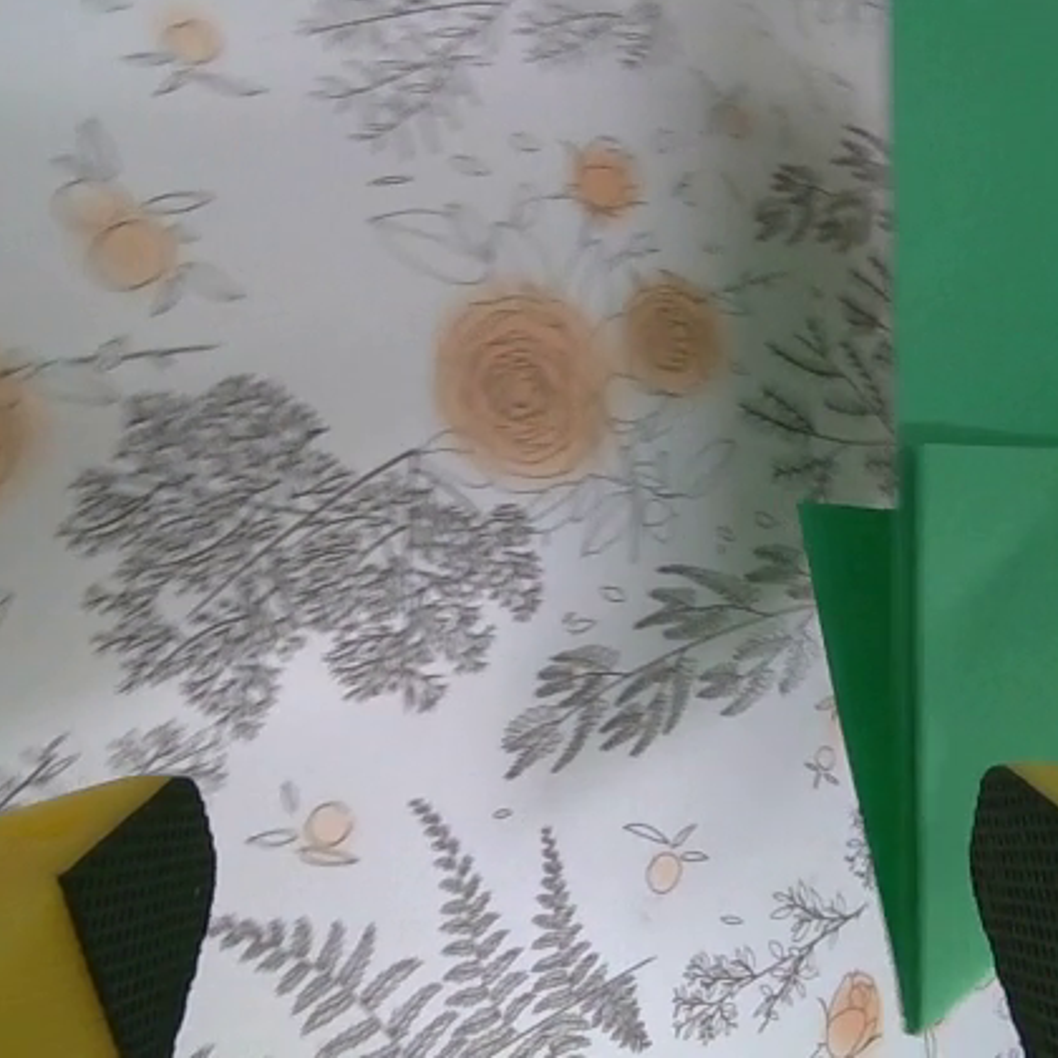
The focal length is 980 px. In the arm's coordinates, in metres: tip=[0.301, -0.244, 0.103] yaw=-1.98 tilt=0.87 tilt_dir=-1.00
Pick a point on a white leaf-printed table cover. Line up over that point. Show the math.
White leaf-printed table cover: pixel (323, 278)
Spot straight below the gripper: (299, 761)
Offset right in the picture: about -0.001 m
Offset up in the picture: about 0.087 m
Picture right, in the arm's axes = (cos(yaw), sin(yaw)) = (cos(-1.98), sin(-1.98)) = (-0.398, -0.917)
Picture up, in the arm's axes = (-sin(yaw), cos(yaw)) = (0.917, -0.398)
Move = offset right * picture right + offset up * picture up = -0.001 * (-0.398, -0.917) + 0.087 * (0.917, -0.398) = (0.080, -0.034) m
Goal = tip + move = (0.301, -0.244) + (0.080, -0.034) = (0.381, -0.278) m
Length of the move = sqrt(0.080^2 + (-0.034)^2) = 0.087 m
Lined up before the move (within 0.02 m)? 0.087 >= 0.02, so no
